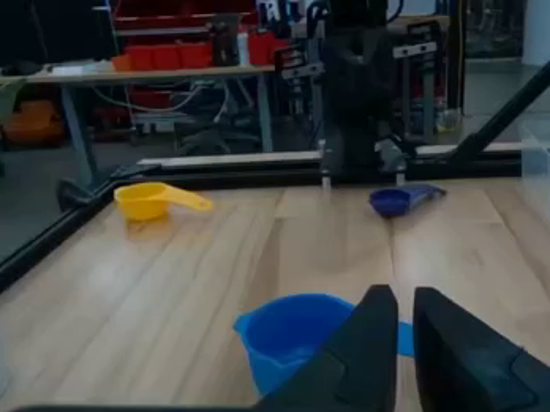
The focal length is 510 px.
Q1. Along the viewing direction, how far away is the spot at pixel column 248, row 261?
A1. Approx. 1.8 feet.

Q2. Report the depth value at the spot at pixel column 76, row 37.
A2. Approx. 12.9 feet.

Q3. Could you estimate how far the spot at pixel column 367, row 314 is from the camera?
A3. Approx. 0.3 feet.

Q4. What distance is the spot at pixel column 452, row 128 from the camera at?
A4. Approx. 12.0 feet.

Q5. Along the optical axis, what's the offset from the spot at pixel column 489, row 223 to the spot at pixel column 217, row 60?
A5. Approx. 7.4 feet.

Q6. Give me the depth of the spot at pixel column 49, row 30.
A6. Approx. 12.9 feet.

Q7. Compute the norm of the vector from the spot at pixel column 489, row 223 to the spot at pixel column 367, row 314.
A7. Approx. 1.8 feet.

